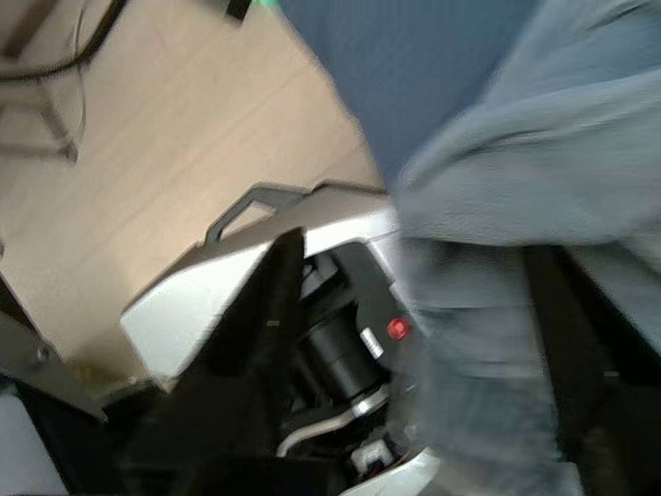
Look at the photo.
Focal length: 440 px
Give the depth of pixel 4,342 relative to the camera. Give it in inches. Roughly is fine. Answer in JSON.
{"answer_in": 10}
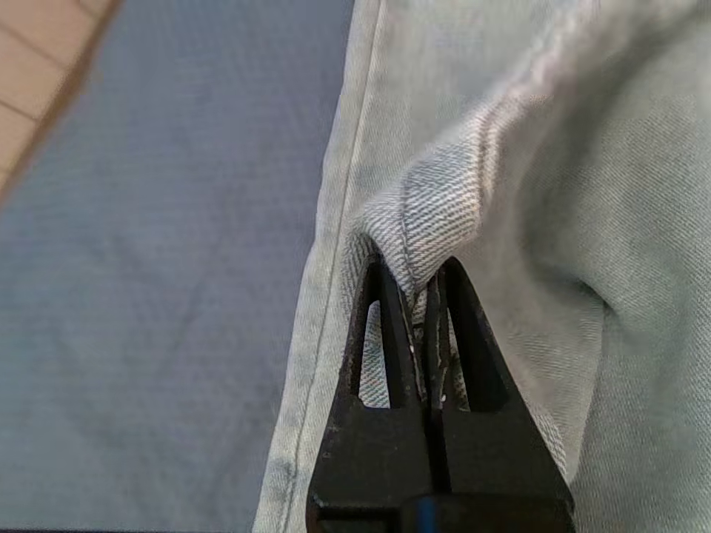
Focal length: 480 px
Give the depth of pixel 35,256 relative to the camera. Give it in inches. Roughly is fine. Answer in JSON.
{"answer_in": 11}
